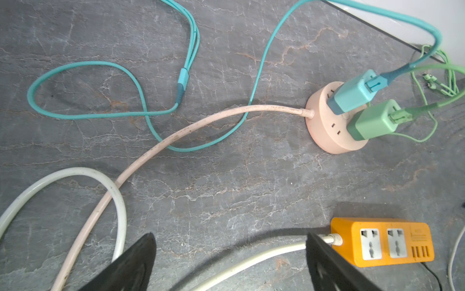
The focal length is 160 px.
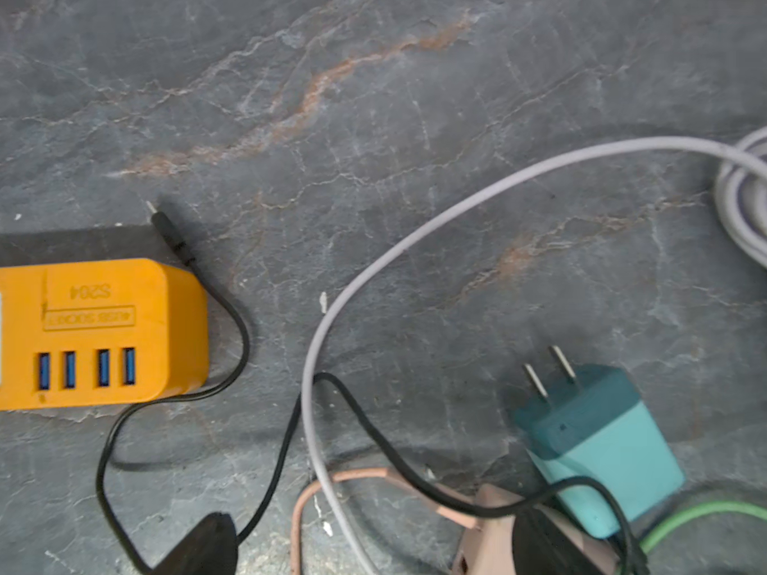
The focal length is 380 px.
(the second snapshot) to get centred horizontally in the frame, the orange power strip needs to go right.
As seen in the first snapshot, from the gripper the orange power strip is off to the right.
